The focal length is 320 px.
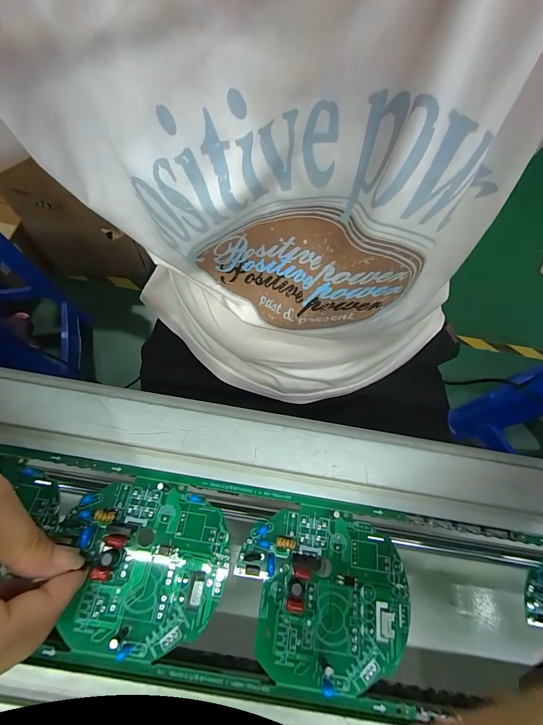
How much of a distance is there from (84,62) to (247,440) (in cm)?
21.4

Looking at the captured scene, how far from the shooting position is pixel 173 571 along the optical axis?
181 millimetres

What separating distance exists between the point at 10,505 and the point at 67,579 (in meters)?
0.047

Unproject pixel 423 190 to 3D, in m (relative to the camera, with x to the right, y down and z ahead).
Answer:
(0.069, -0.078, 0.145)

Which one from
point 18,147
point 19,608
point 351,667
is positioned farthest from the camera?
point 18,147

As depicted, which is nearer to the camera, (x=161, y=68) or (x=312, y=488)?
(x=161, y=68)

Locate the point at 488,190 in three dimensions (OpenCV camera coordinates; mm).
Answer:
(115, -91, 169)

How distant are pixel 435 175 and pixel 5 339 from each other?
2.582 feet

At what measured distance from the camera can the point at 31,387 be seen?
21.2cm

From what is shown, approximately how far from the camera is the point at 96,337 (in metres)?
1.076

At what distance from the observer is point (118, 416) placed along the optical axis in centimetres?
20.8

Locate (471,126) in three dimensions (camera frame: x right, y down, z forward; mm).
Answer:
(78, -92, 125)

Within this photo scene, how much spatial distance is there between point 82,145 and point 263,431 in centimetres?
21.1

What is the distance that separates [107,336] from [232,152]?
43.36 inches

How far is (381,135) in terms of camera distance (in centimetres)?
14.8

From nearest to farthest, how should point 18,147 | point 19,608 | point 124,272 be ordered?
point 19,608 → point 18,147 → point 124,272

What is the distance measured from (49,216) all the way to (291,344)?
3.330ft

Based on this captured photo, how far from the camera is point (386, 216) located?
155 mm

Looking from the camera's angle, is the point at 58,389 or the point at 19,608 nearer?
the point at 19,608

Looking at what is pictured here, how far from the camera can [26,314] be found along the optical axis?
1.029 meters

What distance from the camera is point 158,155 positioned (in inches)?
6.54

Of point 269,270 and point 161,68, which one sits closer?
point 161,68

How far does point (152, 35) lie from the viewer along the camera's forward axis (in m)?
0.137
